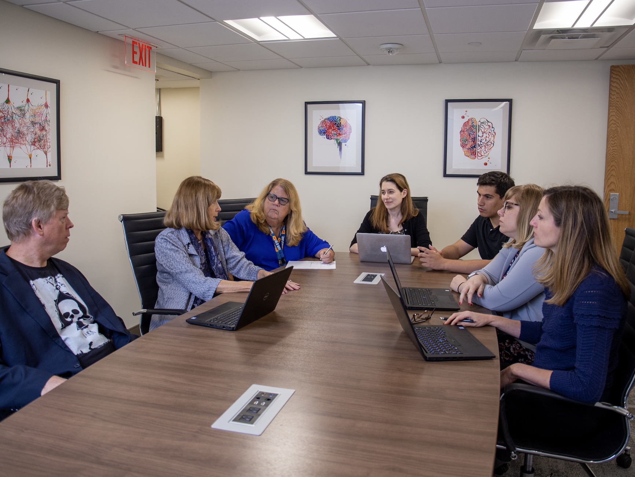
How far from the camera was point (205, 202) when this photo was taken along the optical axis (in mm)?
2577

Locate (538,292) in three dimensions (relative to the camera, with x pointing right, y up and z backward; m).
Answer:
(0.90, -0.22, -2.00)

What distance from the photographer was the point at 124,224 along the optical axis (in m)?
2.68

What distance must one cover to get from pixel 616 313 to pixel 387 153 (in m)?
3.55

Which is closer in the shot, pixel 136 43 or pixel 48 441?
pixel 48 441

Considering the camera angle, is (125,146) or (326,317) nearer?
(326,317)

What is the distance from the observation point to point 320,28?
3629mm

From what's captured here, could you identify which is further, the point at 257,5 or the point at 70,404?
the point at 257,5

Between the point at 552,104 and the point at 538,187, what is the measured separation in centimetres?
259

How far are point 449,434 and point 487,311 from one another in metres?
1.14

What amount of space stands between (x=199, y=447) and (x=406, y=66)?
436cm

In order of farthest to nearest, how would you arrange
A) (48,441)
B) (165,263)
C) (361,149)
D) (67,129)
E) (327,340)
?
(361,149), (67,129), (165,263), (327,340), (48,441)

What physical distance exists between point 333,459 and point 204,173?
472cm

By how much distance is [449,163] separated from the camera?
4.69 metres

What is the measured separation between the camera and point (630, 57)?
4160mm

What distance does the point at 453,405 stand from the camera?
4.08 ft

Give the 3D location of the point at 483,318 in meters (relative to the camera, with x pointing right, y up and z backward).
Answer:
(0.64, -0.31, -1.90)

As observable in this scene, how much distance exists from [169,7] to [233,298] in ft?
6.13

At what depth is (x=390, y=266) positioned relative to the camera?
222cm

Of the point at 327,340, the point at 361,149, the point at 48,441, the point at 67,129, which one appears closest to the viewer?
the point at 48,441

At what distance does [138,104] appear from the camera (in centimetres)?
410

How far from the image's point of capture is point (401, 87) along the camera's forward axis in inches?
187

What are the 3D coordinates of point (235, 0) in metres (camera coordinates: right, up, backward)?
(-0.47, 1.38, -2.86)
